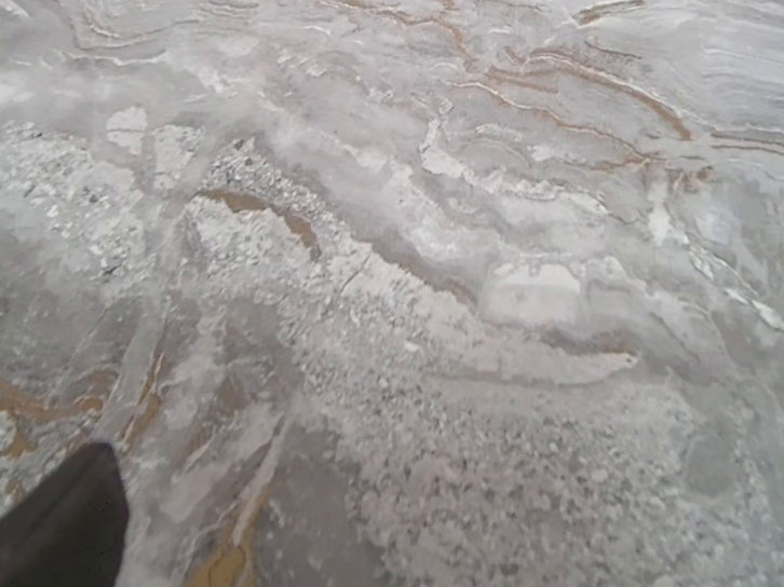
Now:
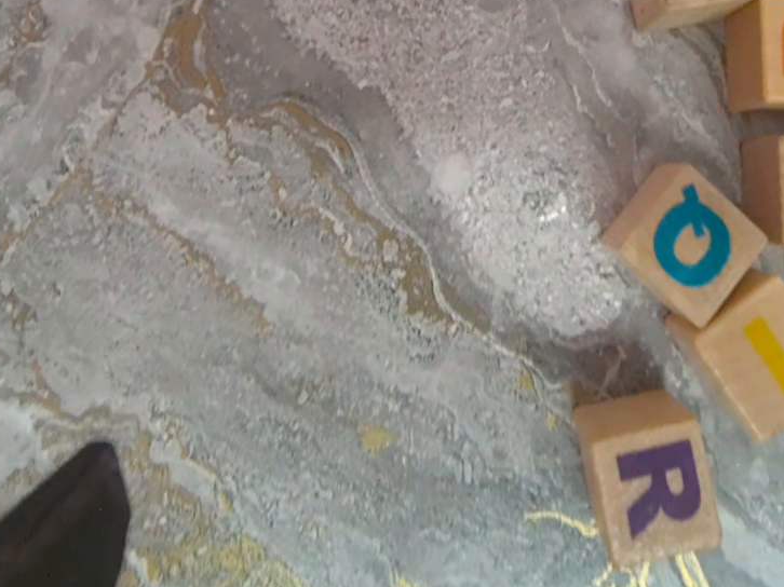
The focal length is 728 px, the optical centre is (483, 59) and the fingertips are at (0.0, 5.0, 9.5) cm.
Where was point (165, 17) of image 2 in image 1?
[186, 557]
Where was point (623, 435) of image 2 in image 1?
out of view
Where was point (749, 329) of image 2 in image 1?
out of view
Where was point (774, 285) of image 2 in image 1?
out of view
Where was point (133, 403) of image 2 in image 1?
out of view
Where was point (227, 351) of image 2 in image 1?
out of view
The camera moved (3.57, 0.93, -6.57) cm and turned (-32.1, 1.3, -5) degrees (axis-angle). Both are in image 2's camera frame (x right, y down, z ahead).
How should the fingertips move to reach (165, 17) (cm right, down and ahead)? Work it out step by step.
Match in image 1: (186, 557)
Lens distortion: small, but non-square pixels can throw off triangulation
Depth ≈ 23.2 cm
Right of the camera = (x − centre x) × depth ÷ focal length = (165 − 483) × 23.2 ÷ 728 = -10.1 cm
Down from the camera = (y − centre y) × depth ÷ focal length = (17 − 59) × 23.2 ÷ 728 = -1.3 cm
From the fingertips = (right, down, depth) − fingertips = (-10.1, -1.3, 23.2) − (0.0, 5.0, 9.5) = (-10.1, -6.3, 13.7) cm
Is that point where the fingertips would close? no
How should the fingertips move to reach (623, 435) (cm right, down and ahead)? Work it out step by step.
Match in image 1: out of view, so can't triangulate
Depth ≈ 18.9 cm
Right of the camera ≈ 3.6 cm
Down from the camera ≈ 9.2 cm
From the fingertips = (right, down, depth) − fingertips = (3.6, 9.2, 18.9) − (0.0, 5.0, 9.5) = (3.6, 4.2, 9.4) cm
Is that point where the fingertips would close? no
